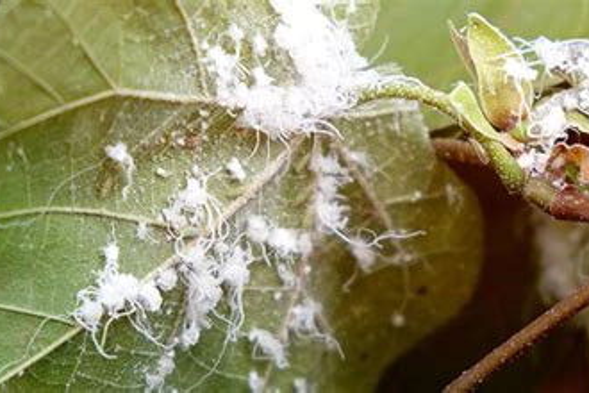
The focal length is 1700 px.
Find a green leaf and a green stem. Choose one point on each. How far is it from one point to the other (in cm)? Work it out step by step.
Green leaf: pixel (497, 75), depth ≈ 20.6 cm
Green stem: pixel (468, 125), depth ≈ 20.5 cm
Offset across the image ≈ 0.7 cm
Depth offset = 20.6 − 20.5 = 0.1 cm
Total distance = √(offset across the image² + depth offset²) = √(0.7² + 0.1²) = 0.7 cm
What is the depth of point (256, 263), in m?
0.221
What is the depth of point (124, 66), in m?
0.209
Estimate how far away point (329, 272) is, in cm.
22.9
